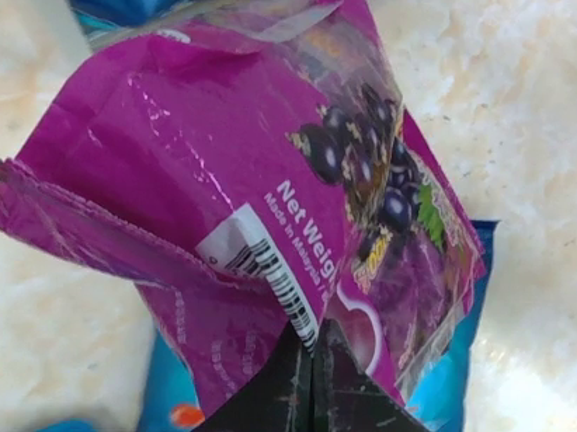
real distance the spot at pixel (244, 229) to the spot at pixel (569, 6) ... 414 mm.
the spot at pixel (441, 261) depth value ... 192 mm.
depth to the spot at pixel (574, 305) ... 388 mm.
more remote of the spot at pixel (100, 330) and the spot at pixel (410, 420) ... The spot at pixel (100, 330).
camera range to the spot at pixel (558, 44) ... 426 mm.
